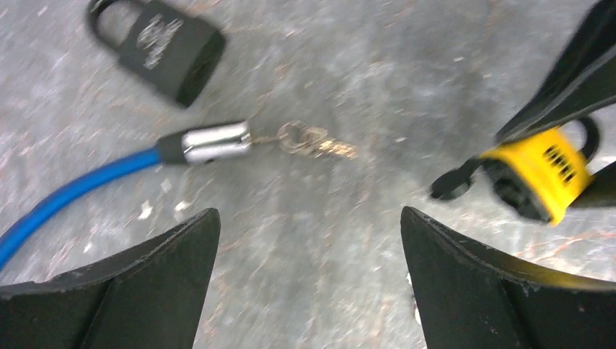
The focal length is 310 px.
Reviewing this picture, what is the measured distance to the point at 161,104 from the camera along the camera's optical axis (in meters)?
0.217

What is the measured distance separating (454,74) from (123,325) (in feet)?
0.774

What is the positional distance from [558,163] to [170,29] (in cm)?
23.1

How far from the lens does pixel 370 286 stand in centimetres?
22.1

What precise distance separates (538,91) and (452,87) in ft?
0.227

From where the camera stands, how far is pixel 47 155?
21.4 centimetres

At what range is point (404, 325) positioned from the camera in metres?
0.222

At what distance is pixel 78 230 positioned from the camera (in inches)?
8.45

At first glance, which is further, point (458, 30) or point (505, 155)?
point (458, 30)

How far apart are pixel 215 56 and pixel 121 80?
0.069 m

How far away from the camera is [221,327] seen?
218 millimetres

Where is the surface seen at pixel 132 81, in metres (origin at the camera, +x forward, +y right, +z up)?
(0.216, -0.125, 0.065)

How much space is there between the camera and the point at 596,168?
227 millimetres

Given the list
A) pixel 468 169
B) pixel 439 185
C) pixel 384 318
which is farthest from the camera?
pixel 384 318

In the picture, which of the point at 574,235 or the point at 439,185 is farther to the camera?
the point at 574,235

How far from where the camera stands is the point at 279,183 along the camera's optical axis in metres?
0.219

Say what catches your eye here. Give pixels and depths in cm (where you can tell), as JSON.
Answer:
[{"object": "blue cable lock", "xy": [108, 170]}, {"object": "black padlock", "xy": [164, 46], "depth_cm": 19.0}]

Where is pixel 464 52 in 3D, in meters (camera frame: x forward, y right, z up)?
(0.224, 0.109, 0.088)
